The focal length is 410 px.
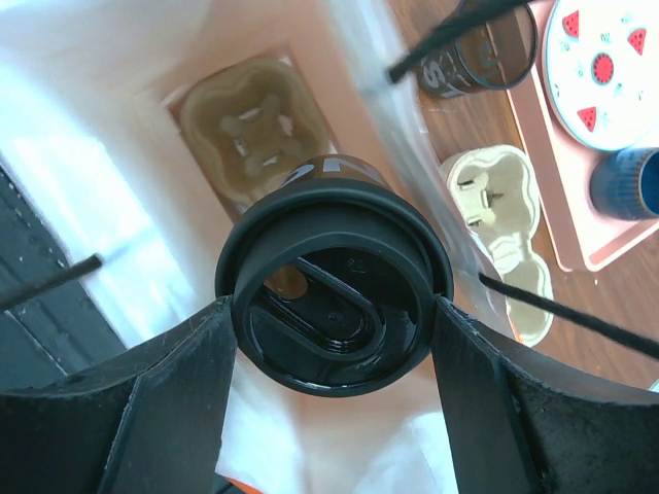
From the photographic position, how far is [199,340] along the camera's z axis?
10.3 centimetres

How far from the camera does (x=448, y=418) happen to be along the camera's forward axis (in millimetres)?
123

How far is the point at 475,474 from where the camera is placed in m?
0.100

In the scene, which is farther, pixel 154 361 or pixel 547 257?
pixel 547 257

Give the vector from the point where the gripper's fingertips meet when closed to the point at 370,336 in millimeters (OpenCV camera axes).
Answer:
(13, 11, -8)

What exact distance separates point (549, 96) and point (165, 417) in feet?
1.642

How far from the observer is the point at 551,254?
51.1 centimetres

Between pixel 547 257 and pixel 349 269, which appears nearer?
pixel 349 269

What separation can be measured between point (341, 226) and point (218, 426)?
0.230 ft

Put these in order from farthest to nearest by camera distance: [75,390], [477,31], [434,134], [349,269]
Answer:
[434,134]
[477,31]
[349,269]
[75,390]

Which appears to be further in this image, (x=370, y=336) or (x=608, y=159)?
(x=608, y=159)

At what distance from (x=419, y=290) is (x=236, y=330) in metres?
0.063

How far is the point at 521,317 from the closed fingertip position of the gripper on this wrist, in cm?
36.1

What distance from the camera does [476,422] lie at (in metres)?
0.099

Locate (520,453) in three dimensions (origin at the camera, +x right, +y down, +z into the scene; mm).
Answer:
(34, 37, 75)

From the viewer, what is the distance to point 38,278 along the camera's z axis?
329 mm

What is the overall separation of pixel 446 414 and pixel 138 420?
0.294ft

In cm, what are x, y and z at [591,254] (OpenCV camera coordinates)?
(32.1, 0.2, 50.7)

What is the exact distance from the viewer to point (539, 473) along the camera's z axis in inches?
2.72

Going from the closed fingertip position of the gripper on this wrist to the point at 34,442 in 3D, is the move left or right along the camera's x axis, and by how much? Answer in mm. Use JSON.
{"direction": "left", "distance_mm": 38}

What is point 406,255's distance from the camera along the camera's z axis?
0.128 metres

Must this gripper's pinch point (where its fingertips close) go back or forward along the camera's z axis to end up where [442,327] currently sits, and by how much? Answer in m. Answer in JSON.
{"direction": "back", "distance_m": 0.019}

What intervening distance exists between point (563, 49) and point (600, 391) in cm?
50.7

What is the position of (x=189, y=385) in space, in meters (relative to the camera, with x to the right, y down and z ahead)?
(-0.036, 0.032, 0.097)

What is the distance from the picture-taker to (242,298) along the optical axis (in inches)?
5.15

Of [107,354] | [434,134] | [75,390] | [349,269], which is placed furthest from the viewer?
[434,134]

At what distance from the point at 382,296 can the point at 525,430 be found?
69mm
